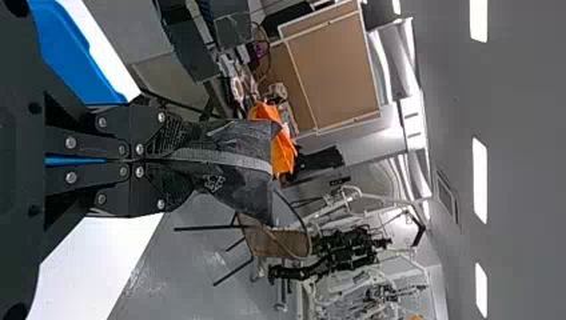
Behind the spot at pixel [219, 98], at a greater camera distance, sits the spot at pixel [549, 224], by 147 centimetres.
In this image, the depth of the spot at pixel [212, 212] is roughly 246 centimetres.
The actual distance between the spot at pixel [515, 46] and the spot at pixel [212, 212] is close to 299 centimetres.
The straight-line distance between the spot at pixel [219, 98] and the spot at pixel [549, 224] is 326 centimetres.
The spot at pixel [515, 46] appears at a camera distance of 250 centimetres.
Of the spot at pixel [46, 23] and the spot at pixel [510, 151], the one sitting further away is the spot at pixel [510, 151].
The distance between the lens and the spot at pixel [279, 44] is 341 centimetres.
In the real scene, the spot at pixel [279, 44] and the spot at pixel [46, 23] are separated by 321 centimetres, point to point.
